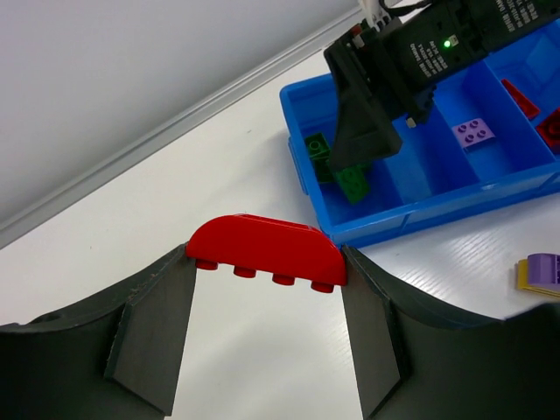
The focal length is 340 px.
1. If someone wrongly assumed the red curved lego near (249, 242) and the purple brick near (473, 131) were equally far from the camera, would they underestimate or overestimate how big the red curved lego near (249, 242) is compared with the purple brick near (473, 131)?
A) overestimate B) underestimate
A
2. If you rotated this photo by 180 degrees, would the red curved lego near (249, 242) be the lower of the two, compared with the purple brick near (473, 131)?
A) yes B) no
B
3. Cropping away the upper part of the picture bit by bit, which of the purple brick near (473, 131) or the red curved lego near (249, 242) is the last to remain?
A) the red curved lego B) the purple brick
A
4. In the camera image, the red curved lego near (249, 242) is present on which side of the purple brick near (473, 131): left or right?
A) right B) left
B
